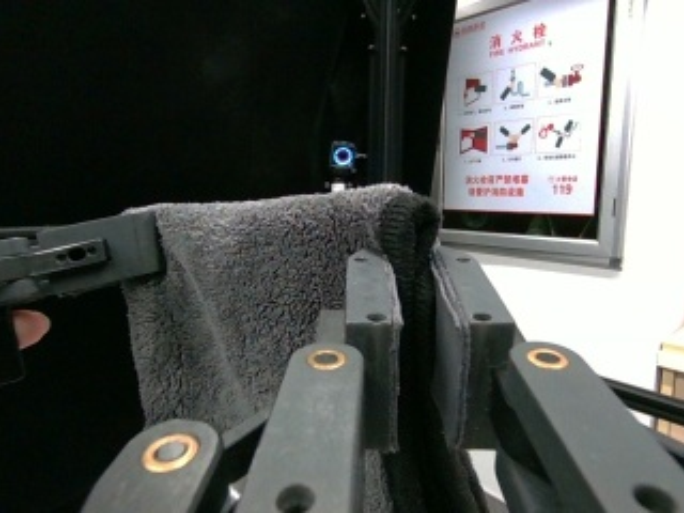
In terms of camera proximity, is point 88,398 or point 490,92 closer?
point 88,398

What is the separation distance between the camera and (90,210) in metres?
1.00

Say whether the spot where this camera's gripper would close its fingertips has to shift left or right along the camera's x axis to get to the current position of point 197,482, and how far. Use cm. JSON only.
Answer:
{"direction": "left", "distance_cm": 3.1}

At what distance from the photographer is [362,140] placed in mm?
1368

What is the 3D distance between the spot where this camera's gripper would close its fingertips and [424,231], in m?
0.01

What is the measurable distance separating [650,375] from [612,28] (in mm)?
874

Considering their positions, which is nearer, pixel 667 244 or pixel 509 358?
pixel 509 358

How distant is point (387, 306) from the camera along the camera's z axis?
83 mm

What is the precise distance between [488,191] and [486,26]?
1.597 ft

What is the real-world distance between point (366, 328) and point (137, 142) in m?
1.09

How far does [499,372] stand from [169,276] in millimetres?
147

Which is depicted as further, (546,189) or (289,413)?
(546,189)

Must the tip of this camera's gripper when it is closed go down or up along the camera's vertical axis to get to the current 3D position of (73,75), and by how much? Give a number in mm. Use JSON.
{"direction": "up", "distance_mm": 365}

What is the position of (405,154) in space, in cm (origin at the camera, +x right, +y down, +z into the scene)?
(19.1, -30.5, 138.8)

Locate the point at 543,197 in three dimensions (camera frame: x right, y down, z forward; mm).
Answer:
(572, -166, 1281)

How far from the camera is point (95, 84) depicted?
970 mm

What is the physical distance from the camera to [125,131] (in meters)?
1.02

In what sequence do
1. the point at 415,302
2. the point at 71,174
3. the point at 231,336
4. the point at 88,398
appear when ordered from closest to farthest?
the point at 415,302
the point at 231,336
the point at 71,174
the point at 88,398

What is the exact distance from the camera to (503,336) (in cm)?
7.7

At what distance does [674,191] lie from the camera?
1157mm

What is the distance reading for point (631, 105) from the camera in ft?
3.57

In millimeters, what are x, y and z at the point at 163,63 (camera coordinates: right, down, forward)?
(-393, -429, 1045)

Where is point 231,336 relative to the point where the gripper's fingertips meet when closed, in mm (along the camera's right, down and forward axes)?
(-55, 23, 60)

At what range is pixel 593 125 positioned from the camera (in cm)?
116.7

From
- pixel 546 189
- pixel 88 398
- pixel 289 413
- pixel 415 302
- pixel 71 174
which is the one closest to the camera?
pixel 289 413

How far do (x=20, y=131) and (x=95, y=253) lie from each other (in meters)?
0.93

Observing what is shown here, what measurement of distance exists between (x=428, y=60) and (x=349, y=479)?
4.589ft
